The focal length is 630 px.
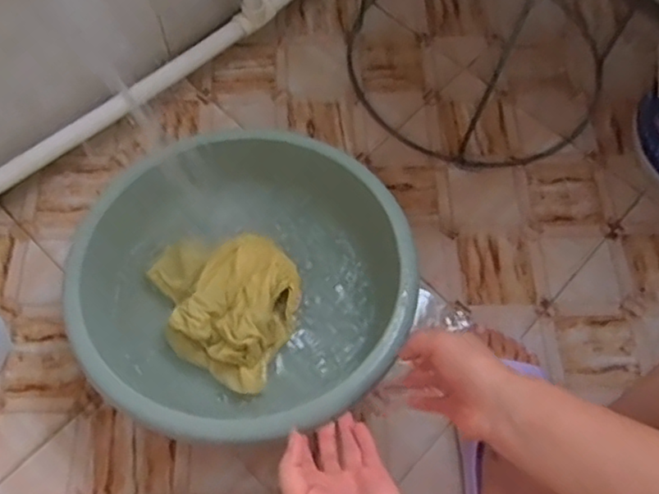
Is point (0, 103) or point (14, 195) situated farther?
point (14, 195)

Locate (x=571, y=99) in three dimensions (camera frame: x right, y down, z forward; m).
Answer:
(0.343, -0.209, 0.898)

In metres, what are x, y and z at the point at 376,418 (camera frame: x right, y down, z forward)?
(0.051, 0.189, 0.691)

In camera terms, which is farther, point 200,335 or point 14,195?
point 14,195

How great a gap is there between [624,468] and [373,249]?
356mm

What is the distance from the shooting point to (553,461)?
0.410m

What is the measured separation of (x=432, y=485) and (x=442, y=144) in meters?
0.434

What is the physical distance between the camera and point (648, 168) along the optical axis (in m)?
0.827

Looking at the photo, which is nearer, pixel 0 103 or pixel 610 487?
pixel 610 487

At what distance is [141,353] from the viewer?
2.134ft

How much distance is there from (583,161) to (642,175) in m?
0.076

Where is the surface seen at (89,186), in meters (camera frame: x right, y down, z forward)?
(-0.304, -0.076, 0.787)

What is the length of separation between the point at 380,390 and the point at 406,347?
20.3cm

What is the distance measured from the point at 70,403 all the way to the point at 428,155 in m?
0.534

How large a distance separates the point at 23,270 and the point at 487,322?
556mm

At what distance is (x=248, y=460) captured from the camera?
0.669 m

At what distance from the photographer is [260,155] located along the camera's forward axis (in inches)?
27.30

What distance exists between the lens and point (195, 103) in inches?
33.60

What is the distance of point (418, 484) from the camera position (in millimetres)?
659

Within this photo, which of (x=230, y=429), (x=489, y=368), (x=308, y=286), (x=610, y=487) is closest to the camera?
(x=610, y=487)

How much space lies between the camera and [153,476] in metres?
0.655

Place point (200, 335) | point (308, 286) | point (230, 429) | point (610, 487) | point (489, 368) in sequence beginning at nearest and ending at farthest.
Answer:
1. point (610, 487)
2. point (489, 368)
3. point (230, 429)
4. point (200, 335)
5. point (308, 286)

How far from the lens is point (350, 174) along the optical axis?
2.228 feet
